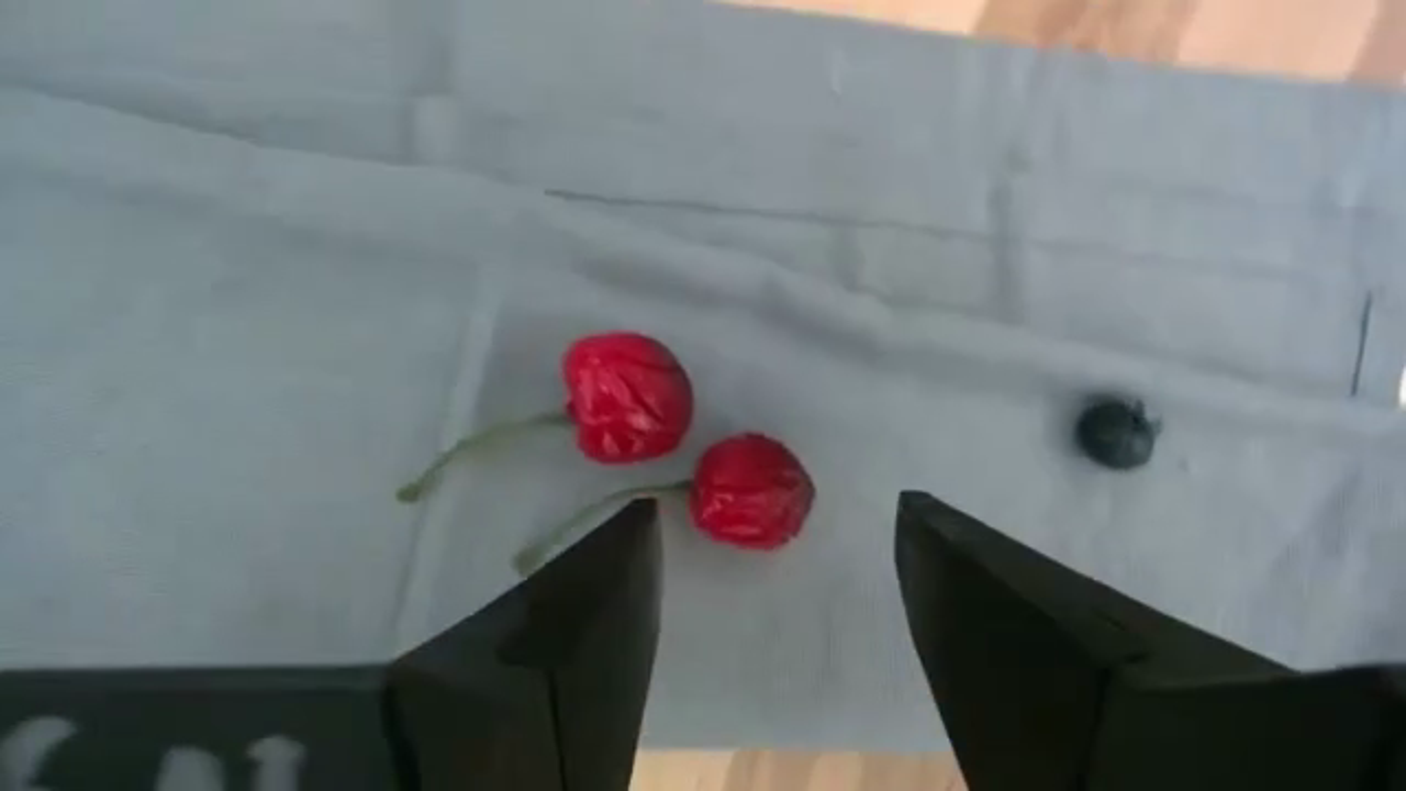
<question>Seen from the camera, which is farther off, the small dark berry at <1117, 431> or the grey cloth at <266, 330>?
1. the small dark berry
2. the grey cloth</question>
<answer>1. the small dark berry</answer>
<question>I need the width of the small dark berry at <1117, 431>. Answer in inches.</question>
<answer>0.6 in</answer>
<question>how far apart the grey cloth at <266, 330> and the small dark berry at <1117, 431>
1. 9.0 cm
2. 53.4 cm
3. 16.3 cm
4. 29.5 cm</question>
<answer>3. 16.3 cm</answer>
